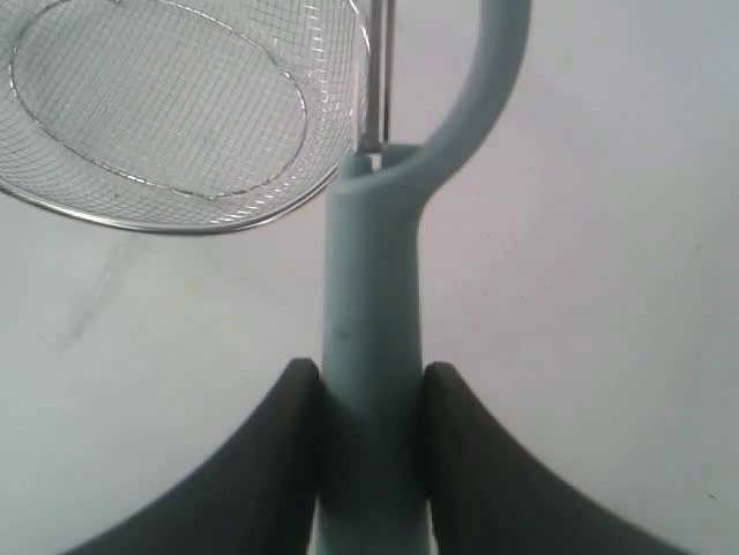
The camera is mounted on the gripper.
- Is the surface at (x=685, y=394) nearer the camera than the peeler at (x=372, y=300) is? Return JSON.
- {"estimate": false}
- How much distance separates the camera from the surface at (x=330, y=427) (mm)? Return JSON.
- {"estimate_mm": 106}
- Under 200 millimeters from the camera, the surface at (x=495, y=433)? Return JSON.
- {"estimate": true}
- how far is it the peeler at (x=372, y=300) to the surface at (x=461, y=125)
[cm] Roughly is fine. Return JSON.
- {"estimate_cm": 4}
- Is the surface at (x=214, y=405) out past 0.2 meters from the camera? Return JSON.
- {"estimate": true}
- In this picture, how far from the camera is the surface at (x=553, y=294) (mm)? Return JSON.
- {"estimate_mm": 353}
